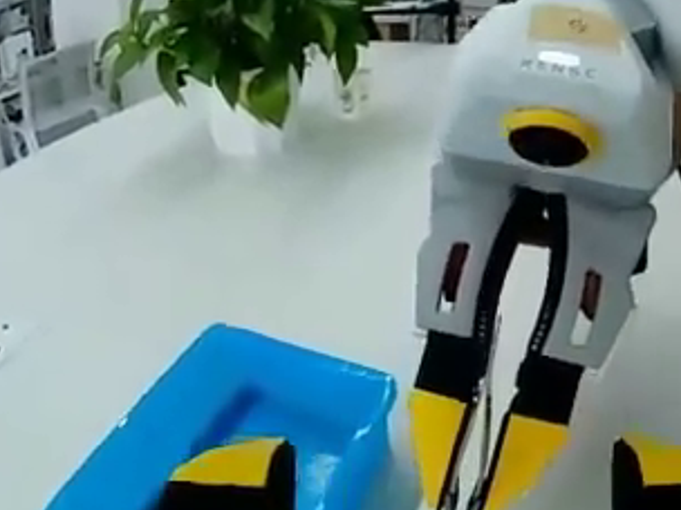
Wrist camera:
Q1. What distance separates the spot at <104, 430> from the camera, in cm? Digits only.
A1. 27.8

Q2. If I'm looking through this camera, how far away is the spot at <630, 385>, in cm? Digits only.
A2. 26.1

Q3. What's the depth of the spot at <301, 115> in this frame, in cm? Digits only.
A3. 84.8

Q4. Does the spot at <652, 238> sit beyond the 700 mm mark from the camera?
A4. no

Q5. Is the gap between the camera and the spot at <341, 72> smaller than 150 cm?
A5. yes

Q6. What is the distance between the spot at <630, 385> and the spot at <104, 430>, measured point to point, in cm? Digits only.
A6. 35.3

